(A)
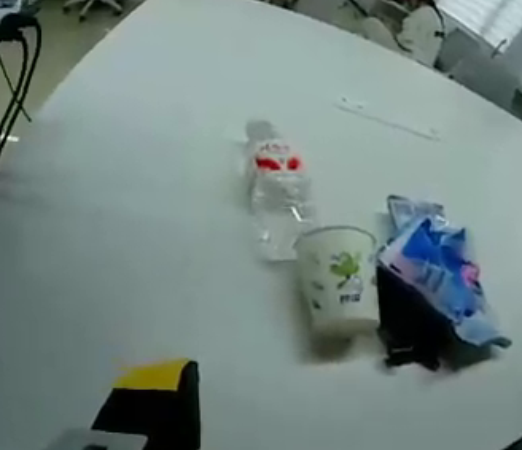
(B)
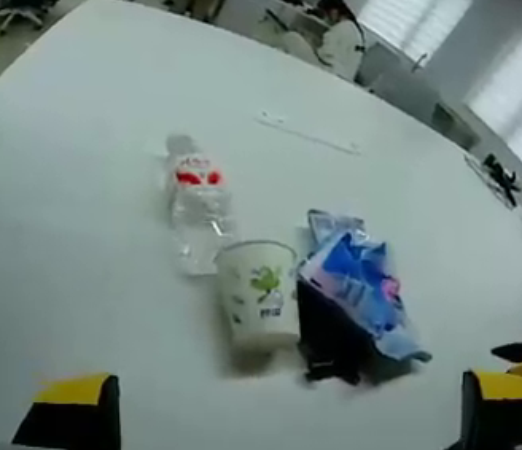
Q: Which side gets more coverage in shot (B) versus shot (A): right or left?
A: right
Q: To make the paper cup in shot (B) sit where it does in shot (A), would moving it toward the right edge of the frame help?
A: yes
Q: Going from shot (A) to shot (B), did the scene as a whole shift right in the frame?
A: no
